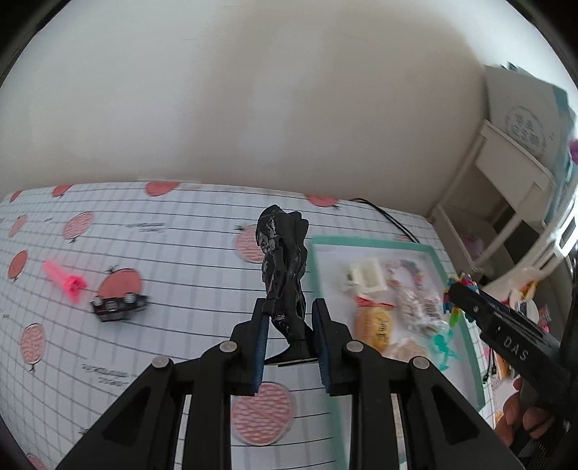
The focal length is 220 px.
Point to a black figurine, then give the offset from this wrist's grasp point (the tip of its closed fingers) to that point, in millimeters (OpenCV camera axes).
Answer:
[284, 253], offset (-2, -29, -11)

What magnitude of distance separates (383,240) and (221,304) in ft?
0.706

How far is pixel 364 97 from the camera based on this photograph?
26.8 centimetres

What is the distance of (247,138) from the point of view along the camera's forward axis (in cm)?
32.6

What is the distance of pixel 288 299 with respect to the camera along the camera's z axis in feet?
0.361

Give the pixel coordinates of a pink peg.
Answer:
[63, 280]

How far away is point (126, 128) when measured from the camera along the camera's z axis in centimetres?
27.9

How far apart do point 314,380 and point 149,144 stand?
423 mm

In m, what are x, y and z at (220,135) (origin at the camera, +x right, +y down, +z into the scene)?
(-0.109, -0.174, 0.317)

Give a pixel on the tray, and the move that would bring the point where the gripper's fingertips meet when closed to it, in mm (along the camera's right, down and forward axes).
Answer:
[361, 241], offset (95, -36, 143)

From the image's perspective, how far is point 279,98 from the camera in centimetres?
27.8

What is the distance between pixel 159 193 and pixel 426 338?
1.291 ft

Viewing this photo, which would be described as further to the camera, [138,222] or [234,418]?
[138,222]

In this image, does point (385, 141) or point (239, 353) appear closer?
point (239, 353)

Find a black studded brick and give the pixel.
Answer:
(117, 306)

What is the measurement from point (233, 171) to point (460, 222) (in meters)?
0.536

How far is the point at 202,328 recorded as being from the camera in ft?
0.583

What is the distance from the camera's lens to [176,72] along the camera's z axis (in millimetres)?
227

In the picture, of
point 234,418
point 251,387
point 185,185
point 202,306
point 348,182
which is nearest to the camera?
point 251,387

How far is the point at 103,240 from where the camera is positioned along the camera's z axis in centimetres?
20.8

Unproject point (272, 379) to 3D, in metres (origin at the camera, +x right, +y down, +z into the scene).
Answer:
(-0.013, 0.115, 0.161)
